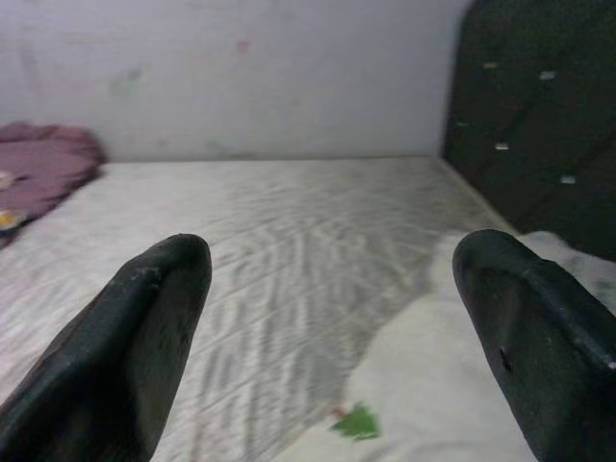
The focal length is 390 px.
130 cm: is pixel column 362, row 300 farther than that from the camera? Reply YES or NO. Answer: NO
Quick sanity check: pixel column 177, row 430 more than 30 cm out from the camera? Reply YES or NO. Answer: YES
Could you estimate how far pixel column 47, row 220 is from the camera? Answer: 102.7 cm
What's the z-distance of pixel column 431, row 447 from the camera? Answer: 33.1 cm
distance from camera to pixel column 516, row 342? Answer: 7.4 cm
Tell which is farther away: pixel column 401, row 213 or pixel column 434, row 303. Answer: Pixel column 401, row 213
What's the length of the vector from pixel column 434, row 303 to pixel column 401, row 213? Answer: 55.9 cm
